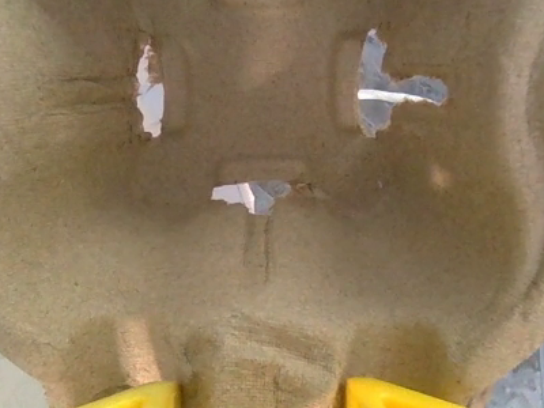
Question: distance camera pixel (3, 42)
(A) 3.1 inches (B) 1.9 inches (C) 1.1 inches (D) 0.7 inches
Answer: A

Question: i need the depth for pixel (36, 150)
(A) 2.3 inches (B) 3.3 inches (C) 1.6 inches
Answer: B

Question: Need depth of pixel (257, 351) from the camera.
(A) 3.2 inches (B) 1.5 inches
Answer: A

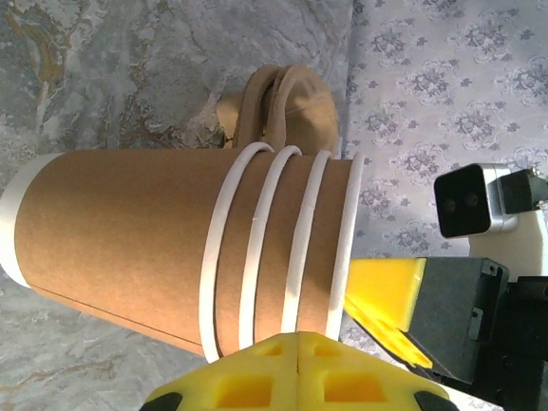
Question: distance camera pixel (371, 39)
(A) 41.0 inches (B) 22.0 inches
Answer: B

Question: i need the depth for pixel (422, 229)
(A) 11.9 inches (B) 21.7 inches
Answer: B

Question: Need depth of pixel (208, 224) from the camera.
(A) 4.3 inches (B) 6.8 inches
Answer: A

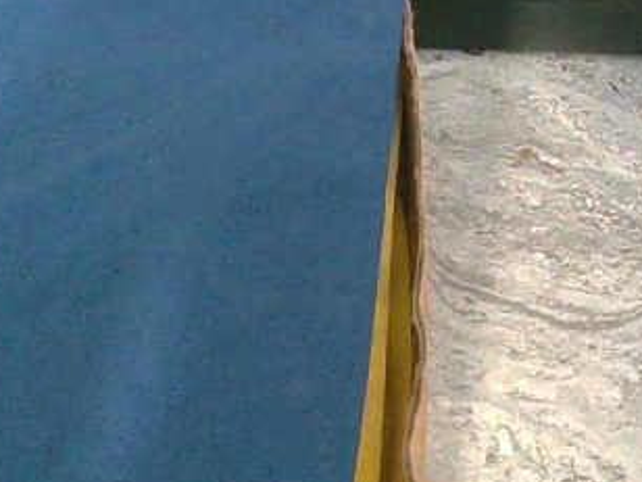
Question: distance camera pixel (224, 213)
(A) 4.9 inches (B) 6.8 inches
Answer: A

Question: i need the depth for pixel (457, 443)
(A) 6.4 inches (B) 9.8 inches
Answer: A

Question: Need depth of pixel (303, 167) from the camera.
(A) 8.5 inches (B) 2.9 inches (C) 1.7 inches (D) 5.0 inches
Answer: D

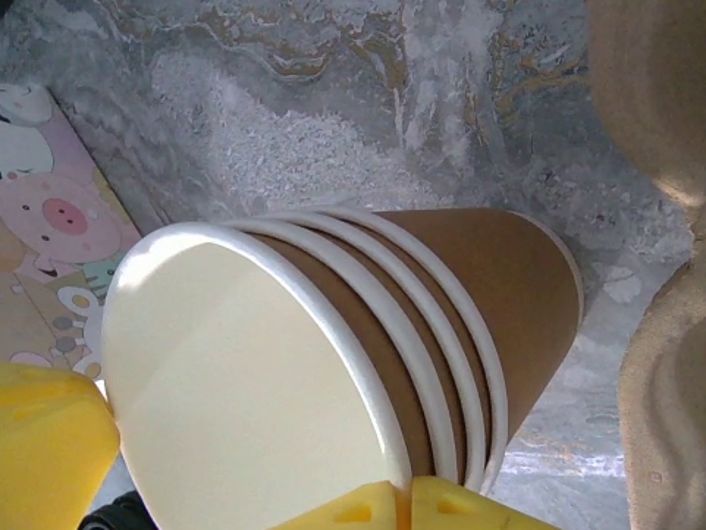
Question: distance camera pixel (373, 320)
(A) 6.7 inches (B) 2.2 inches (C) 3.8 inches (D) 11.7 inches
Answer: C

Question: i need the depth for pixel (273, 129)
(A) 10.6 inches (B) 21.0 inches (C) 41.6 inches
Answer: A

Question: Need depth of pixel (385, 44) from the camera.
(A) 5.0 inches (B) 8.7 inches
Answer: B

